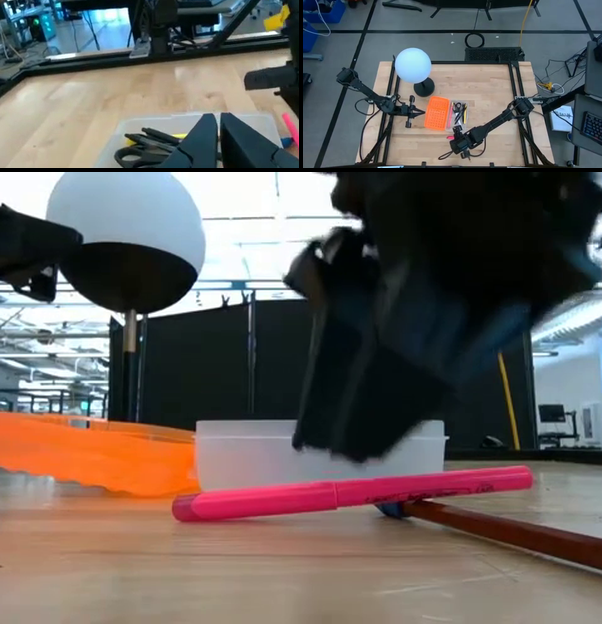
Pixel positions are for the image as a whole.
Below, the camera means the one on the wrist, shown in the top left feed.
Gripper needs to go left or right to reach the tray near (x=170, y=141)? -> Left.
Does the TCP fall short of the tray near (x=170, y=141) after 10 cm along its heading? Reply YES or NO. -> YES.
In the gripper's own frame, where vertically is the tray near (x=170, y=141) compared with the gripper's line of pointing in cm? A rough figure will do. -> Down by 16 cm.
